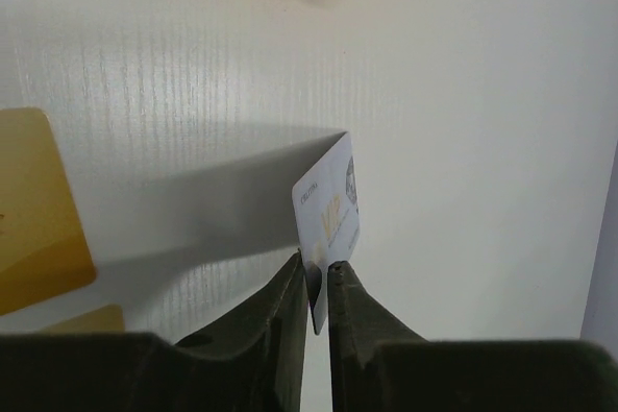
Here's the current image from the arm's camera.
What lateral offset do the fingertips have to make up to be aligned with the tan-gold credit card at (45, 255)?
About 78 mm left, I think.

